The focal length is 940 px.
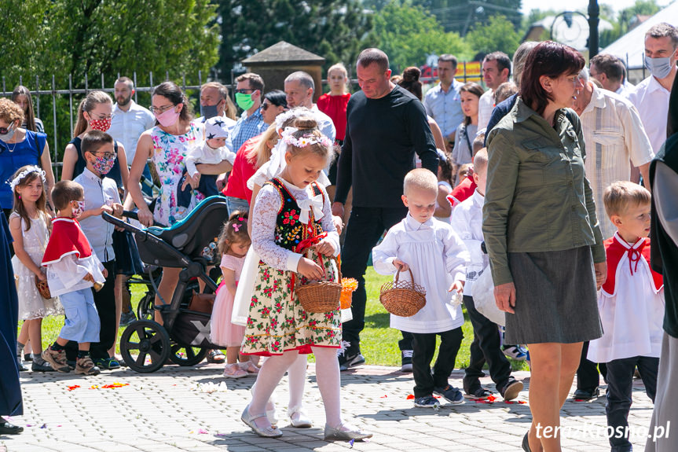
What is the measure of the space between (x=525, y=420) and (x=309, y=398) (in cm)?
159

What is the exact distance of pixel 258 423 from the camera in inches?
215

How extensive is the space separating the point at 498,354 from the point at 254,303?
184 centimetres

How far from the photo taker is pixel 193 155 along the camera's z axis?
8531mm

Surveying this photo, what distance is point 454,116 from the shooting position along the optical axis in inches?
463

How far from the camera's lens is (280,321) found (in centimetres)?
536

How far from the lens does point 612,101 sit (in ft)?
20.9

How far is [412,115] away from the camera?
745 cm

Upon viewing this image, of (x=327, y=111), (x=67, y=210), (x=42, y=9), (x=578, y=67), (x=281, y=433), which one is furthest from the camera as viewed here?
(x=42, y=9)

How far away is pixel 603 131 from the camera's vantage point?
6398 millimetres

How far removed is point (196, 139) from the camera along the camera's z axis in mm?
8844

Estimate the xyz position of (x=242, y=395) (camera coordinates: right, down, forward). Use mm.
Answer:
(-696, 1216, 6738)

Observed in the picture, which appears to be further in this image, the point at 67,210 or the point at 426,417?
the point at 67,210

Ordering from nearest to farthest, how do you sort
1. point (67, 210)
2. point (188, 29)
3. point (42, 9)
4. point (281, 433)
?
1. point (281, 433)
2. point (67, 210)
3. point (42, 9)
4. point (188, 29)

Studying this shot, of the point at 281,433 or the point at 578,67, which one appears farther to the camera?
the point at 281,433

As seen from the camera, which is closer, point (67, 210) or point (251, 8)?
point (67, 210)

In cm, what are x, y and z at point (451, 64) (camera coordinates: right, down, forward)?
(142, -204, 1183)

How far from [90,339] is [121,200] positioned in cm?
150

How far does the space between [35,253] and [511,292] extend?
15.6 ft

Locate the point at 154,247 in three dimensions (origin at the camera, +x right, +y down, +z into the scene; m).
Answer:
(-1.51, 0.17, 7.66)

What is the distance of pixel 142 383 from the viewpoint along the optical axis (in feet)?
23.8

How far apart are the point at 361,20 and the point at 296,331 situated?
150 feet

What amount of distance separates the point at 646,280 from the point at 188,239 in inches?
145
